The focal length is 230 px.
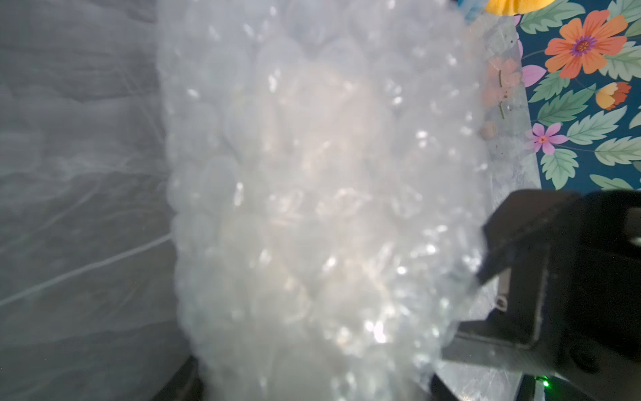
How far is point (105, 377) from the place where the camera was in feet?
0.226

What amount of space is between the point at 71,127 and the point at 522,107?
24.08 inches

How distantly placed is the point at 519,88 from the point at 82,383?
0.638 meters

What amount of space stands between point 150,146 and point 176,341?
6.7cm

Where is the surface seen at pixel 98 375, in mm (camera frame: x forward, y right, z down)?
(68, -70, 51)

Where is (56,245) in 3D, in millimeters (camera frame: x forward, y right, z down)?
(64, -78, 13)

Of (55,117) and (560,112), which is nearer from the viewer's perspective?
(55,117)

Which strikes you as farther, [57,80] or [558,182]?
[558,182]

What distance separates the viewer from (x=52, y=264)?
0.207 feet

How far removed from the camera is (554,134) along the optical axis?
46.5 centimetres

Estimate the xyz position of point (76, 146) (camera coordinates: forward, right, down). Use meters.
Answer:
(0.068, -0.076, -0.016)

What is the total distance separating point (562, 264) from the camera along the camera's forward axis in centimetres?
8.0

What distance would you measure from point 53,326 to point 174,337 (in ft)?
0.107

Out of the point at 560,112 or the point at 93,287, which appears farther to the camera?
the point at 560,112

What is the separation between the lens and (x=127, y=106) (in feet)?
0.248

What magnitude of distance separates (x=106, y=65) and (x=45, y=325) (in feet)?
0.253

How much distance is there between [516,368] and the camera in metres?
0.087

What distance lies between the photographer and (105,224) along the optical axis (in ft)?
0.231

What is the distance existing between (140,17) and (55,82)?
0.115ft

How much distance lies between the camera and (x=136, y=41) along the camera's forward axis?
78 millimetres

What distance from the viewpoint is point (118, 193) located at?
0.073 meters
